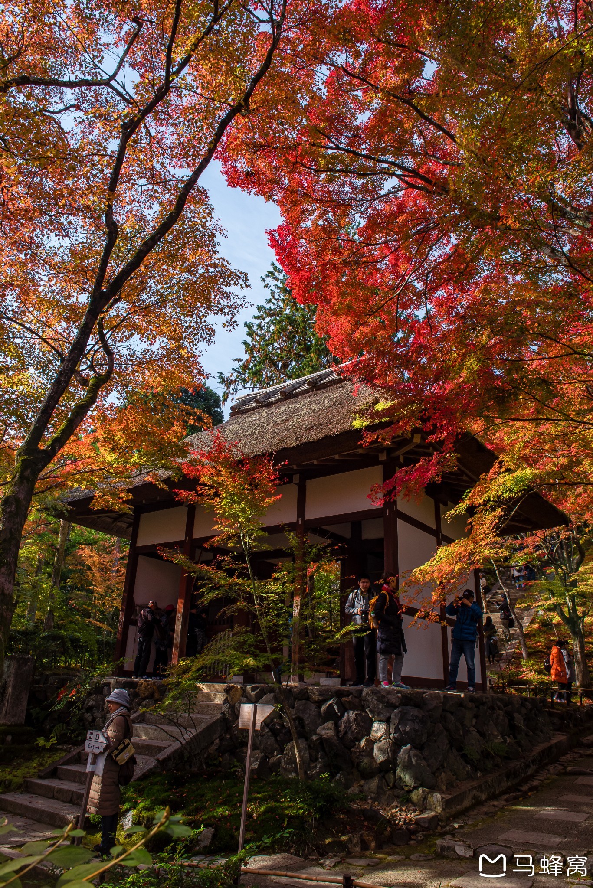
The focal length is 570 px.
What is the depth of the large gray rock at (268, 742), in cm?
645.7
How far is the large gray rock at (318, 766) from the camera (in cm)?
605.9
